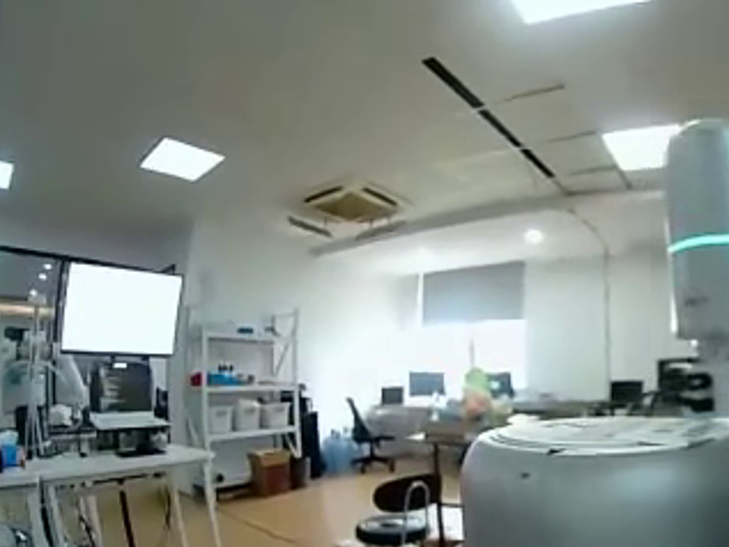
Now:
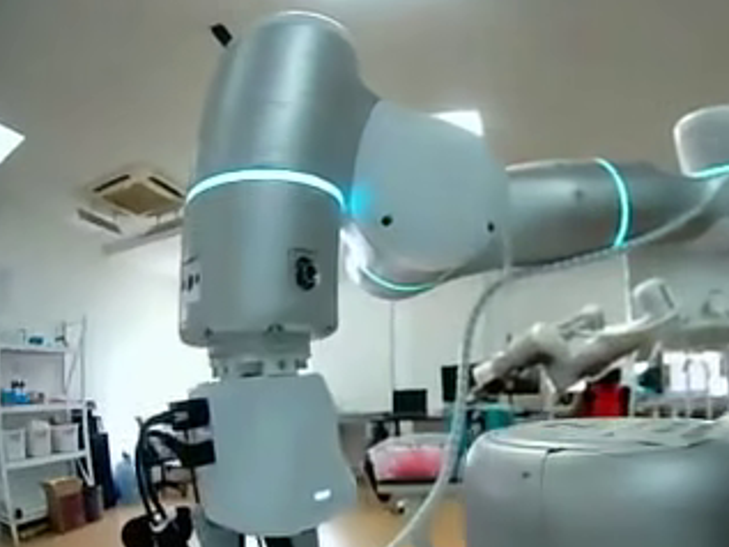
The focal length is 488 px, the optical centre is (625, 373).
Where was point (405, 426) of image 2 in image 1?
[622, 414]
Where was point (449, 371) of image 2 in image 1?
[664, 364]
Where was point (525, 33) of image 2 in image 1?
[726, 55]
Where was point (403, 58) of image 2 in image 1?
[614, 81]
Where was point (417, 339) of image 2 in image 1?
[629, 334]
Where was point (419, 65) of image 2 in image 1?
[630, 86]
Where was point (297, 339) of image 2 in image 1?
out of view
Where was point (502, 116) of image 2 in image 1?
hidden
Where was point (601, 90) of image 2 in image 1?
out of view
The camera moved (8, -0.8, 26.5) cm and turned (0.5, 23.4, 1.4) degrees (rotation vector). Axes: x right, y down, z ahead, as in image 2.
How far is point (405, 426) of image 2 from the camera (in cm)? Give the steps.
Same point in image 1: (622, 414)
Lens distortion: too large to triangulate
Depth by eye ≈ 417.5 cm
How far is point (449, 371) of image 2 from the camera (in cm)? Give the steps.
Same point in image 1: (664, 364)
Lens distortion: too large to triangulate
Depth by eye ≈ 429.6 cm
